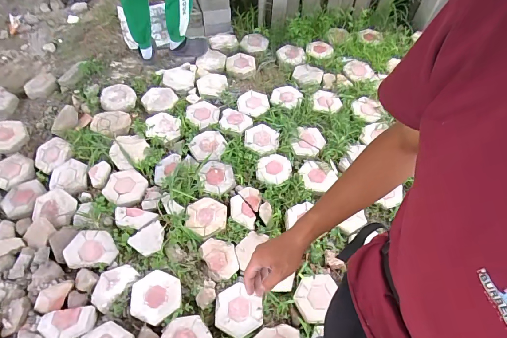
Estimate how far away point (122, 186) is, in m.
1.570
